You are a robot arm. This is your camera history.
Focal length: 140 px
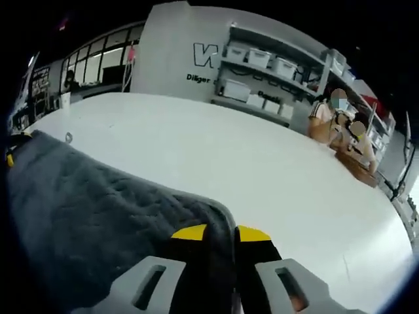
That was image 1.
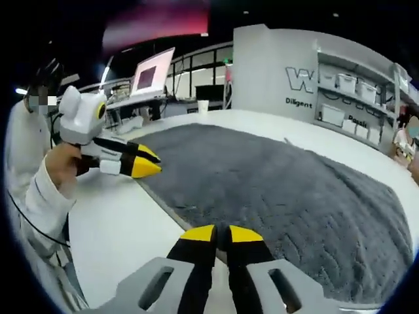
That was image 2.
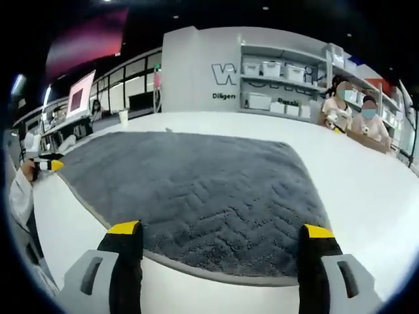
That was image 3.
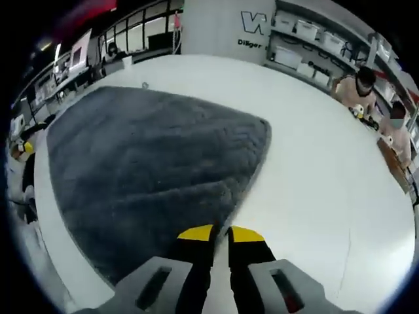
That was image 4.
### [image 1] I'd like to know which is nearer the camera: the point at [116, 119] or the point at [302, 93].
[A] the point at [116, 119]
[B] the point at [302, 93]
[A] the point at [116, 119]

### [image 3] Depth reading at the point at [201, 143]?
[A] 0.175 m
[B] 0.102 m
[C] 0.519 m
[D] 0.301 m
[D] 0.301 m

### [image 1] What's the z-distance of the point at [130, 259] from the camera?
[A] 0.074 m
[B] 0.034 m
[A] 0.074 m

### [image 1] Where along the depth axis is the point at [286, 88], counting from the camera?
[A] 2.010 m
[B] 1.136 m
[A] 2.010 m

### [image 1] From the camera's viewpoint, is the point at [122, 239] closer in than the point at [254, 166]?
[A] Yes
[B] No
[A] Yes

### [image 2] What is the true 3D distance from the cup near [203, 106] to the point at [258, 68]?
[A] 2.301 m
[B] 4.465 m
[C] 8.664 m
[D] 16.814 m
[A] 2.301 m

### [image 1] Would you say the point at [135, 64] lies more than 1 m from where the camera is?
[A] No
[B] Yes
[B] Yes

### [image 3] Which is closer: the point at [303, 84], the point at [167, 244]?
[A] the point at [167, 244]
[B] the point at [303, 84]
[A] the point at [167, 244]

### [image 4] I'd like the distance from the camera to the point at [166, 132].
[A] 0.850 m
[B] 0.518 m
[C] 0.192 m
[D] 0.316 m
[C] 0.192 m

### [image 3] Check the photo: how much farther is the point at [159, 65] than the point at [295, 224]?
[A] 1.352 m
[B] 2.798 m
[B] 2.798 m

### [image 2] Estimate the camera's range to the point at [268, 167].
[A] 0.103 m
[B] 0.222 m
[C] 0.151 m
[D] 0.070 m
[B] 0.222 m

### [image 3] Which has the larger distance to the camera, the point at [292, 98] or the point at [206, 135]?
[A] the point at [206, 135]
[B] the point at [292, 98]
[B] the point at [292, 98]

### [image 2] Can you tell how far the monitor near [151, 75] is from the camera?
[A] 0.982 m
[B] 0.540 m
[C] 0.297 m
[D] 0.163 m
[B] 0.540 m

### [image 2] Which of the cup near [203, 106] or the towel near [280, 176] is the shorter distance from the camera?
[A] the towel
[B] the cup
[A] the towel

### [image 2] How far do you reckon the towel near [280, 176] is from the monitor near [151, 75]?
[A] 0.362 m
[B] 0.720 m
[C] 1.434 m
[B] 0.720 m

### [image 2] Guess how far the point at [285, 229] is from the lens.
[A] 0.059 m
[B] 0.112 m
[B] 0.112 m

